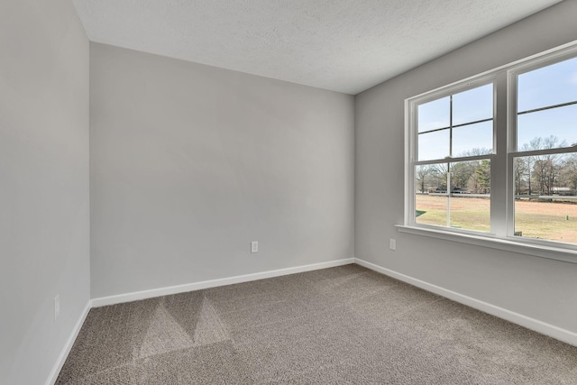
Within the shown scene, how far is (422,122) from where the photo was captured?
3.04 meters

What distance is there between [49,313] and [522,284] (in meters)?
3.23

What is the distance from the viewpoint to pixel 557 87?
201cm

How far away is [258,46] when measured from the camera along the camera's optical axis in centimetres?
249

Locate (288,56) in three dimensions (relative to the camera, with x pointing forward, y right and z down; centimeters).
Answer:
(269, 0, -137)

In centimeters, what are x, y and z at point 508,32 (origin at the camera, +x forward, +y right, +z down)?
(217, 180, -130)

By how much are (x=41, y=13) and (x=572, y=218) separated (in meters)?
3.61

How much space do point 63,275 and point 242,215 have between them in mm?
1654

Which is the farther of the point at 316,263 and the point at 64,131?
the point at 316,263

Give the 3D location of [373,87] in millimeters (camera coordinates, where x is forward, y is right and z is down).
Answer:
(3504, 1120, -1375)

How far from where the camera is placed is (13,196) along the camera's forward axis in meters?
1.12

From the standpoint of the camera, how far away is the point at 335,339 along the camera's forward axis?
1934mm

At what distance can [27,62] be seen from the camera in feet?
4.11

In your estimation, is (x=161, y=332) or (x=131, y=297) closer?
(x=161, y=332)

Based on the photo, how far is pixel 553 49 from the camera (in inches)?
76.8

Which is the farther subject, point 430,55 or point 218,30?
point 430,55

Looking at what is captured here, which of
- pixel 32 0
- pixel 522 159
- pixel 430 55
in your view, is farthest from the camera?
pixel 430 55

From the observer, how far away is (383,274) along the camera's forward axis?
333cm

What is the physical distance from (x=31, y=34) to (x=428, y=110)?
3.27m

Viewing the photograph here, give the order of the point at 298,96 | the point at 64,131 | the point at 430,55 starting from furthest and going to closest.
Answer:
the point at 298,96, the point at 430,55, the point at 64,131

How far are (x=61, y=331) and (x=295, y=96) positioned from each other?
10.1 ft

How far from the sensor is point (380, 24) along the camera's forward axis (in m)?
2.17

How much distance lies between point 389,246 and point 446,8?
2432 millimetres
